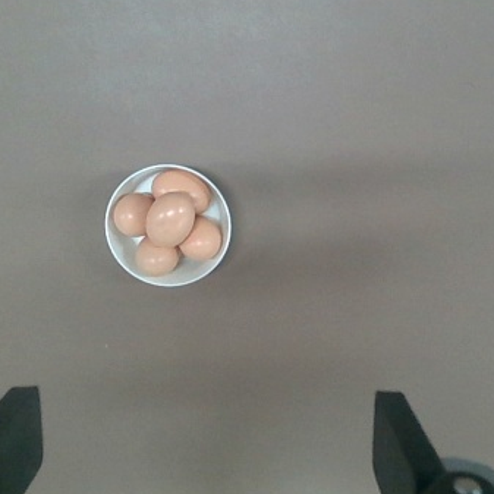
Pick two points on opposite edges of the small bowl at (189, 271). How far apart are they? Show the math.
Actual size ~ 12.0 cm
Opposite edges: (106, 225), (230, 225)
Size in pixels = 230 - 106 = 124 px
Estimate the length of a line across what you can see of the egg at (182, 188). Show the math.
Actual size ~ 5.5 cm
Opposite edges: (155, 178), (210, 199)
Size in pixels = sqrt((210 - 155)**2 + (199 - 178)**2) = 59 px
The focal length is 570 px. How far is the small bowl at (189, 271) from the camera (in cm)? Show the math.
Depth = focal length * actual size / size in pixels = 570 * 12.0 / 124 = 55.2 cm
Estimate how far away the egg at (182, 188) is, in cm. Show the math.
Depth = focal length * actual size / size in pixels = 570 * 5.5 / 59 = 53.1 cm
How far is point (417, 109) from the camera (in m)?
0.568
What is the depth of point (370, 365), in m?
0.622
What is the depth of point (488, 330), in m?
0.617
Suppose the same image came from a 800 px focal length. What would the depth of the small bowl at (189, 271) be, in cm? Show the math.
Depth = focal length * actual size / size in pixels = 800 * 12.0 / 124 = 77.4 cm
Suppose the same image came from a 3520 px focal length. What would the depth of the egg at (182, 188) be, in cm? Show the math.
Depth = focal length * actual size / size in pixels = 3520 * 5.5 / 59 = 328.1 cm
